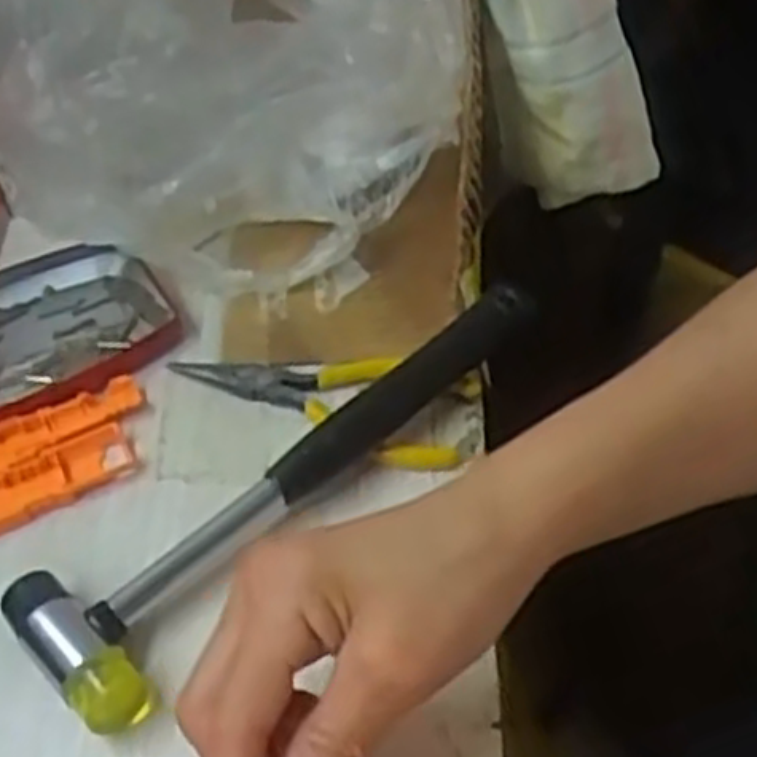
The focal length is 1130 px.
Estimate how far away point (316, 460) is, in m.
0.41
